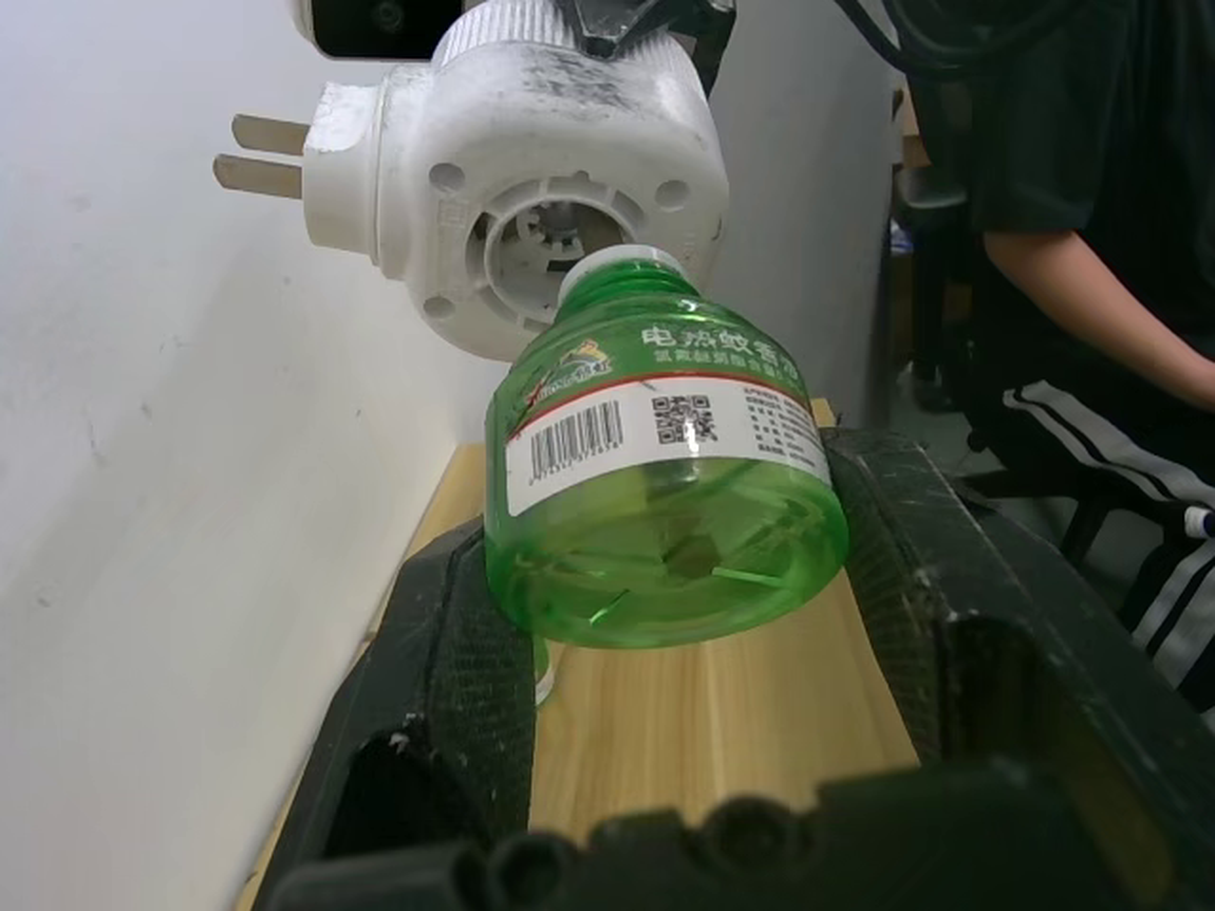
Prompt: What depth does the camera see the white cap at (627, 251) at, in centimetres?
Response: 10.6

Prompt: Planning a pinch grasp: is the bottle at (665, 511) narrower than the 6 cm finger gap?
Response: yes

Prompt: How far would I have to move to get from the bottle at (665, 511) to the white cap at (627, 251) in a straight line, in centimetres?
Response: 4.7

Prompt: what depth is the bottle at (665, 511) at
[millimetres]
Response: 75

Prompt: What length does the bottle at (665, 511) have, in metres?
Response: 0.054

